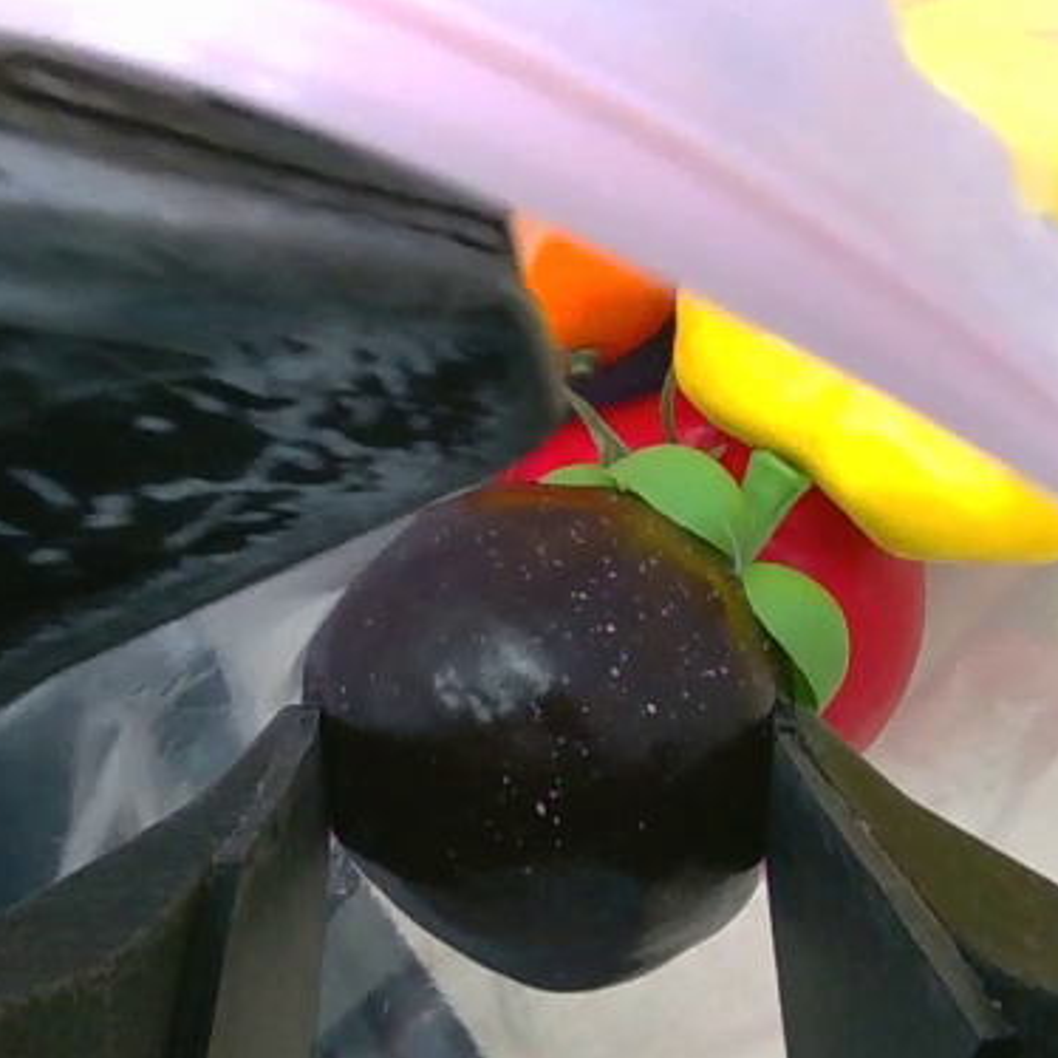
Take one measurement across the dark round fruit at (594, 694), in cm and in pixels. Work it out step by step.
Physical size ≈ 5.2 cm
Endpoints: (393, 896), (723, 566)
Size in pixels = √((723 − 393)² + (896 − 566)²) = 467 px
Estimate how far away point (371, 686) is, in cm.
13.1
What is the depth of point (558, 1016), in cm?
29.6
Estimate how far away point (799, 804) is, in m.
0.113
